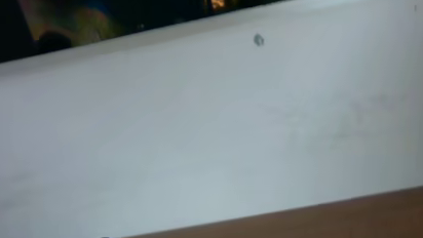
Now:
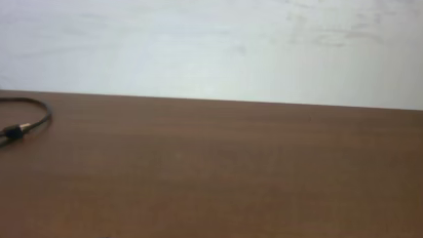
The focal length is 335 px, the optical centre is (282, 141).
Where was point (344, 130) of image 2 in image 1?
[354, 225]
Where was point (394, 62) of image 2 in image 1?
[384, 150]
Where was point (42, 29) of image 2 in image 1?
[74, 192]
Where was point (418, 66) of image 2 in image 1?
[406, 148]
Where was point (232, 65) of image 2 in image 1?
[241, 185]
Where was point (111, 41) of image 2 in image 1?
[133, 189]
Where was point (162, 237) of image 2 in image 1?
out of view
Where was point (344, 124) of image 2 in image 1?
[353, 218]
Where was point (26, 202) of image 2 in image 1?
out of view
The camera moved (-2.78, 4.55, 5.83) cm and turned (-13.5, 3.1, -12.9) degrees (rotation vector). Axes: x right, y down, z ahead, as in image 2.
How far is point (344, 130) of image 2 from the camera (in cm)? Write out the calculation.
In image 1: (354, 225)
Lens distortion: small
With the camera's turn undone = (354, 225) rotated by (13.5, -3.1, 12.9) degrees = (322, 156)
Disparity in y = 156 - 130 = 26 px
Pixels from centre = 156 - 141 = 15 px
Depth = (focal length * move down - pixels from centre * move ahead) / disparity = (335 * 4.55 - 15 * 5.83) / 26 = (1524.25 - 87.45) / 26 = 1436.8 / 26 = 55.3 cm
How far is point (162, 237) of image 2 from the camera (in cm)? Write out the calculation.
In image 1: out of view, so can't triangulate
Depth ~ 32.8 cm
